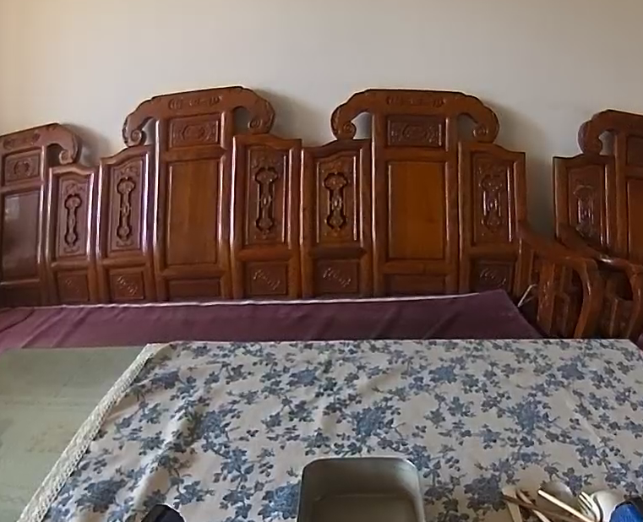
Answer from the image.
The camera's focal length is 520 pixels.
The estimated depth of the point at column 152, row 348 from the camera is 97.8 centimeters.
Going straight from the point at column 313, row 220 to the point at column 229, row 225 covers 27.1 centimeters.
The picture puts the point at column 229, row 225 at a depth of 165.0 centimeters.
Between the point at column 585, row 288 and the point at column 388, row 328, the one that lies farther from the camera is the point at column 388, row 328.
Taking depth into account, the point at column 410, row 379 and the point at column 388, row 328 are 51.5 centimeters apart.
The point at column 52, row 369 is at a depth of 91.5 centimeters.
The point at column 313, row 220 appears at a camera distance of 162.9 centimeters.
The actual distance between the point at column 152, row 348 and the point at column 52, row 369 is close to 21.3 centimeters.
